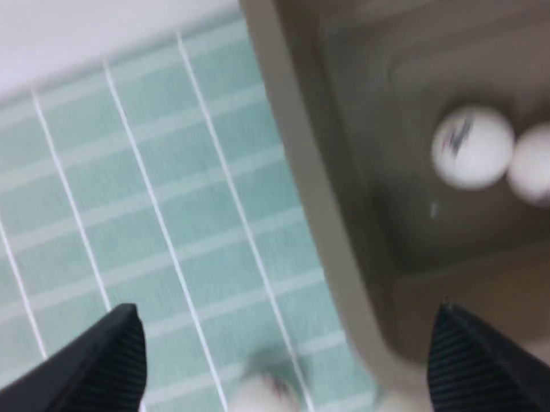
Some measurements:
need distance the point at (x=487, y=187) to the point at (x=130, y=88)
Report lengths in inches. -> 9 in
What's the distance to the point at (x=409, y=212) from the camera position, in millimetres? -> 296 mm
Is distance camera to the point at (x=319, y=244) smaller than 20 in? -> yes
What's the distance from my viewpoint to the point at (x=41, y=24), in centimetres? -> 25 cm
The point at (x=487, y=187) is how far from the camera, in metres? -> 0.29 m
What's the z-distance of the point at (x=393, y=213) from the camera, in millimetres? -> 297 mm
